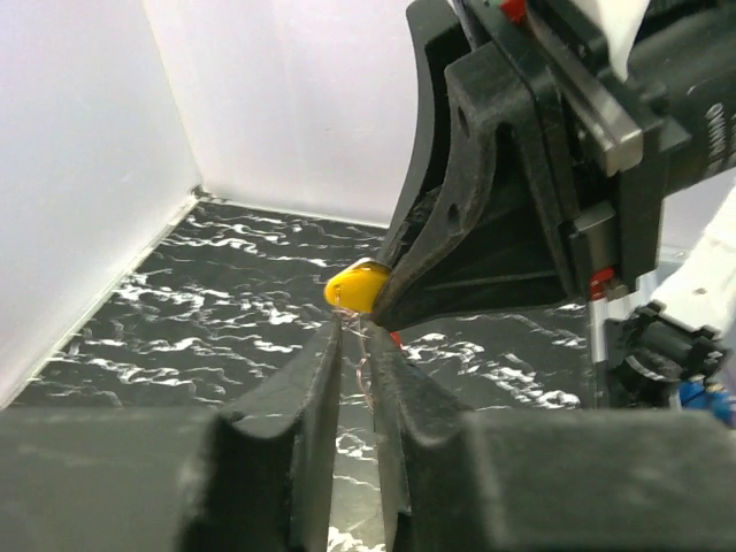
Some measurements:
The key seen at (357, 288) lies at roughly 0.172 m from the camera.
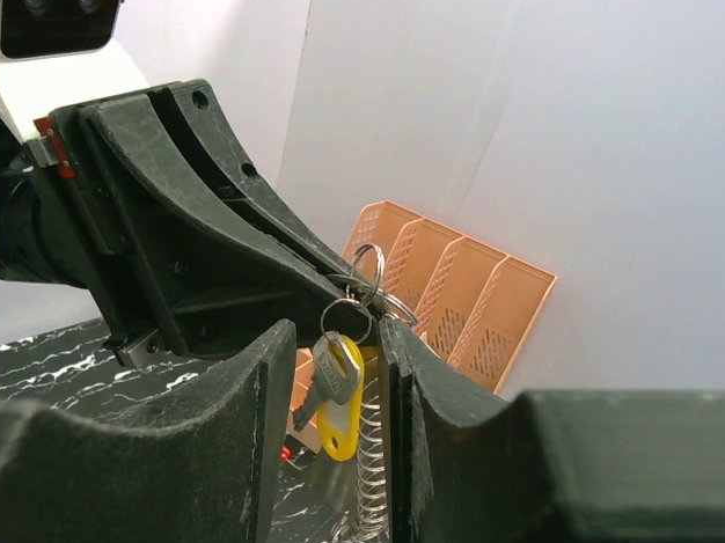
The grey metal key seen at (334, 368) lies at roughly 0.161 m from the camera.
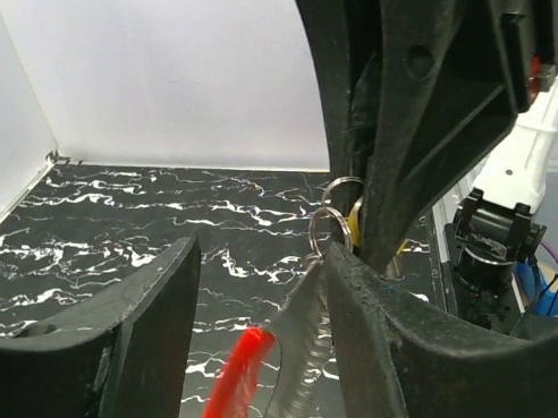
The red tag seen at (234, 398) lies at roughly 0.164 m from the camera.
